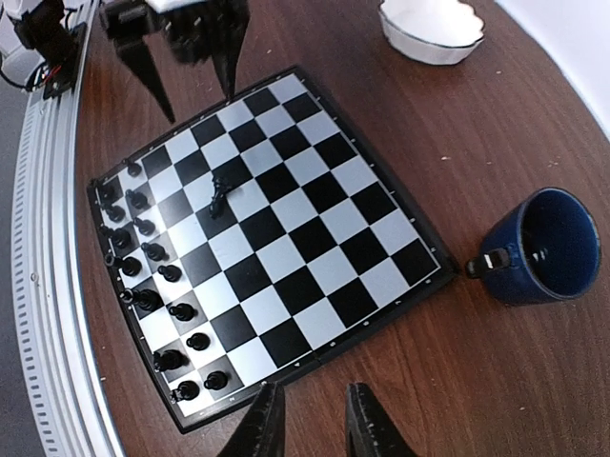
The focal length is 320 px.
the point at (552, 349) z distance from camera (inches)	10
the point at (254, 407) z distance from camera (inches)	3
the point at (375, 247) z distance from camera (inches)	11
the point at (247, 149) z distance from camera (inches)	12
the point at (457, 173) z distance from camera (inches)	12
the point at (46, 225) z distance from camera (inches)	12
